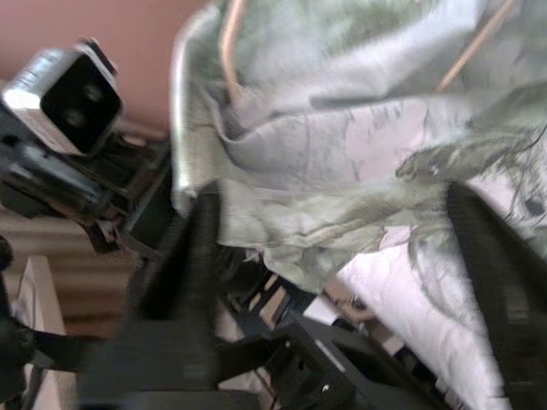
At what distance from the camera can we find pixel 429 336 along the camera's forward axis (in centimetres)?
50.5

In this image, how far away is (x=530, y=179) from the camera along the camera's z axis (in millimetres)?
428

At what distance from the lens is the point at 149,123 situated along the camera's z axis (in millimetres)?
1549

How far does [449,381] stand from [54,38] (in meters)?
1.41

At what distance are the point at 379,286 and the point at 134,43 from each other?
4.036ft

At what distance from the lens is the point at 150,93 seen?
150.8 cm

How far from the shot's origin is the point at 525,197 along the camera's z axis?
43.0 centimetres

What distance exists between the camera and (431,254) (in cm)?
51.4

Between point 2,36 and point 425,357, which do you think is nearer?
point 425,357

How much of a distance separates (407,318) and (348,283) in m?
0.11

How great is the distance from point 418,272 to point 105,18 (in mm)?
1288

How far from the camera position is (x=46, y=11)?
1273mm

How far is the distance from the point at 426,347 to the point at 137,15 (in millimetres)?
1347

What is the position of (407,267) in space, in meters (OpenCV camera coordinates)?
(0.180, 0.084, 0.540)

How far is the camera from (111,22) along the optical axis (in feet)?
4.46

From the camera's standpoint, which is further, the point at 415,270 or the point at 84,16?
the point at 84,16

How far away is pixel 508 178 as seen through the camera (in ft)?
1.46

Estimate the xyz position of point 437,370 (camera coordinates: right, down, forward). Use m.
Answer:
(0.205, 0.207, 0.496)

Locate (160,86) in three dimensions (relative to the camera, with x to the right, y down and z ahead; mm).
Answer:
(-404, -427, 1512)

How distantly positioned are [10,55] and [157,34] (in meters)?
0.44
